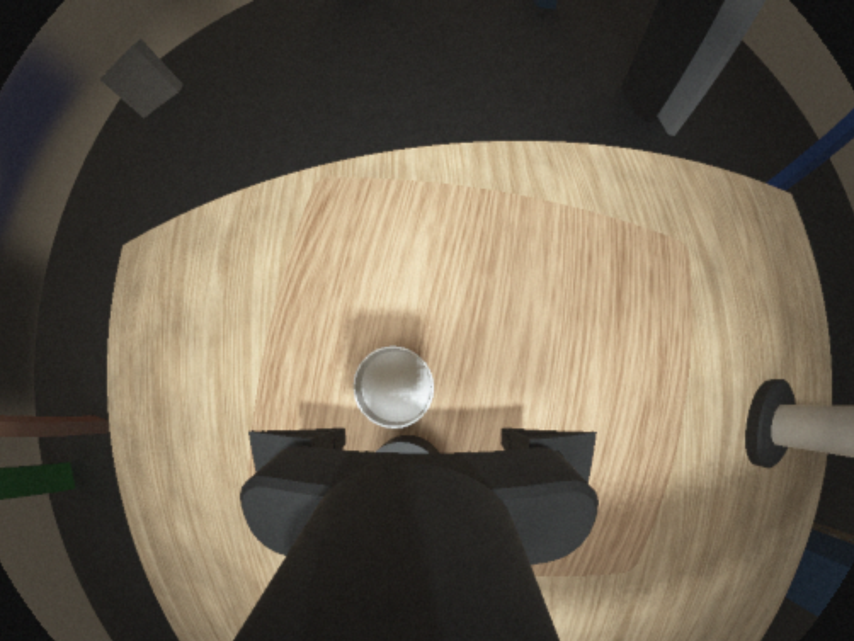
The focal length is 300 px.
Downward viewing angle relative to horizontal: 78 deg
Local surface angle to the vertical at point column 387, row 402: 90 deg
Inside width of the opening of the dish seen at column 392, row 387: 5.1 centimeters
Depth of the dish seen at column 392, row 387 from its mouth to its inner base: 1.0 centimeters
